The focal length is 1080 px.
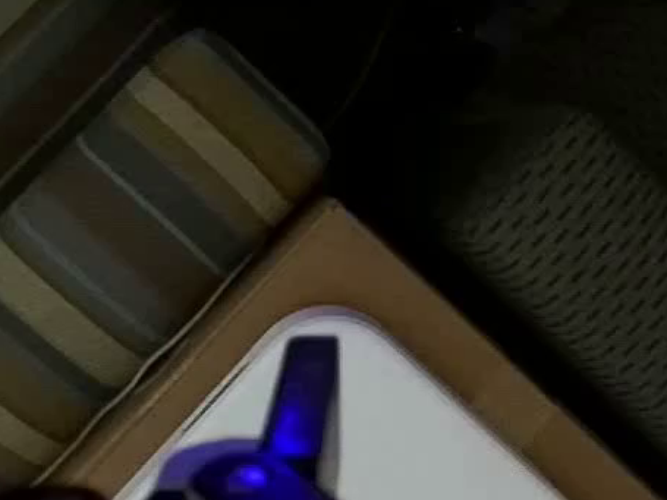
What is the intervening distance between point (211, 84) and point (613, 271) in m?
0.291

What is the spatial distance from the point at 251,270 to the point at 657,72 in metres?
0.418

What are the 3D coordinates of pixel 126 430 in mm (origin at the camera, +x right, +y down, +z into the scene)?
(-125, 110, 670)

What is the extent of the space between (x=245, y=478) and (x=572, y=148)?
62.6 centimetres

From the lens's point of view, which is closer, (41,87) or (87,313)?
(87,313)

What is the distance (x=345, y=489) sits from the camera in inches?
25.28

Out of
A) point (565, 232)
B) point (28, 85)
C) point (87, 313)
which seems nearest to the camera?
point (87, 313)

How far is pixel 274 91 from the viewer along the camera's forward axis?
0.698 metres

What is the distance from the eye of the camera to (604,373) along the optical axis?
0.723 m

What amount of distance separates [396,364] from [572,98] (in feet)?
1.174

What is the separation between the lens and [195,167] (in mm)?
673

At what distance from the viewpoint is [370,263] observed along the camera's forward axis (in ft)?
2.201

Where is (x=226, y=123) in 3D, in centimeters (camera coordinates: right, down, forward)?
(-6.5, -7.8, 67.7)

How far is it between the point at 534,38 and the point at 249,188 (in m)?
0.329

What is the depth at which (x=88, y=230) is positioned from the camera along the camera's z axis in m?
0.663

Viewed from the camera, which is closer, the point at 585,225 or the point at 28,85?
the point at 585,225

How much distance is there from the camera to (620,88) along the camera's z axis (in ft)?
2.932

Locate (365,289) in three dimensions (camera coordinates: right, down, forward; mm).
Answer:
(21, 25, 671)

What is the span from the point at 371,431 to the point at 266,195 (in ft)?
0.534

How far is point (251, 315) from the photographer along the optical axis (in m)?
0.666

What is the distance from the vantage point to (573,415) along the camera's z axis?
2.335 ft

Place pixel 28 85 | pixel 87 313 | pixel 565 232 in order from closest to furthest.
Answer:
pixel 87 313, pixel 565 232, pixel 28 85

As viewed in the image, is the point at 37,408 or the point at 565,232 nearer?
the point at 37,408
